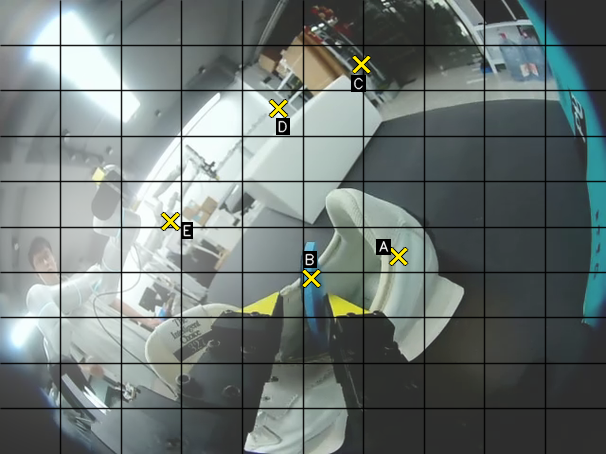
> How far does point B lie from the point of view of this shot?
Around 0.3 ft.
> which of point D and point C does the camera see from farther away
The farther one is point D.
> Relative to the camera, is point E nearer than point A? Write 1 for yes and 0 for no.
0
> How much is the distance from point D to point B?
17.2 ft
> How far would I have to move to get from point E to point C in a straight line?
It comes to 11.2 ft.
